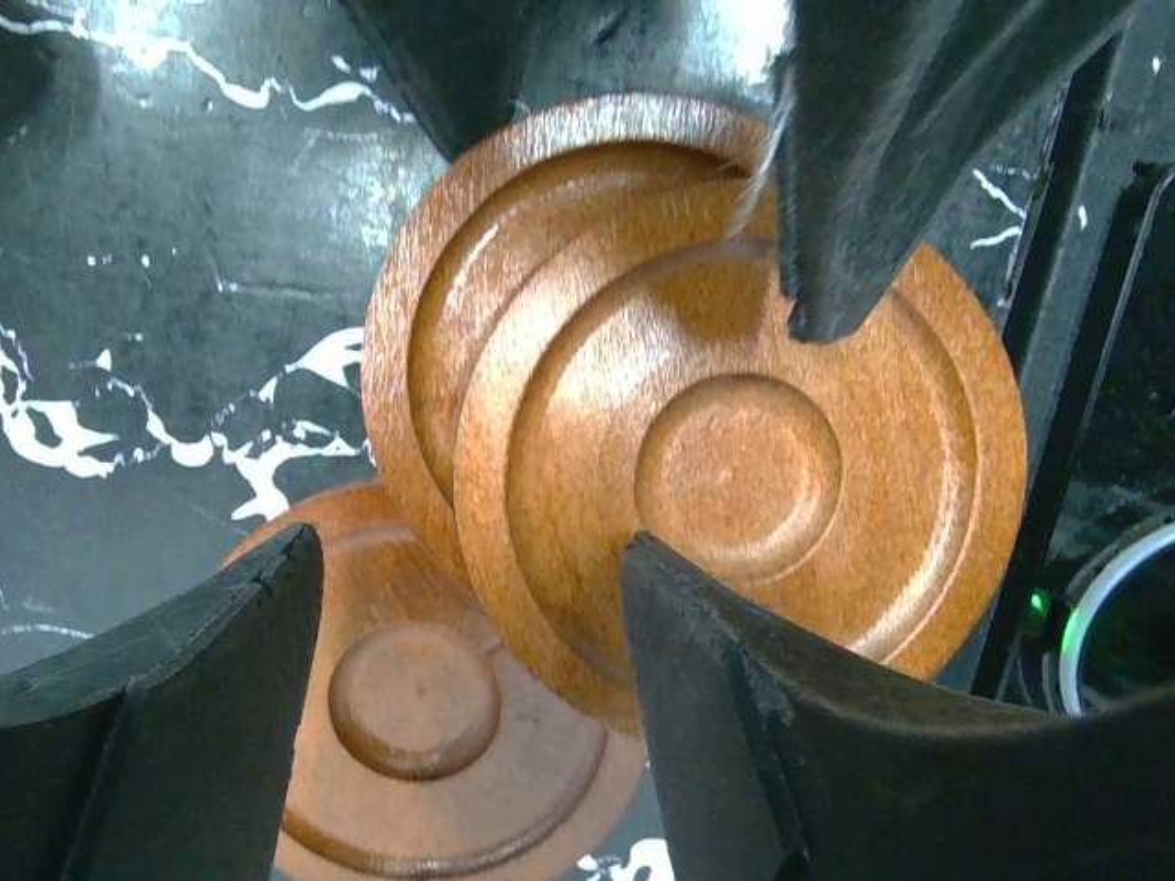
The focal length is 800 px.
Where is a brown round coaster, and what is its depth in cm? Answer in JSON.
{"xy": [817, 463], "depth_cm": 15.4}
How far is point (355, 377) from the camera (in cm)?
17.9
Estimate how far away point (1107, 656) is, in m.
0.16
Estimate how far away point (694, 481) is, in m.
0.15
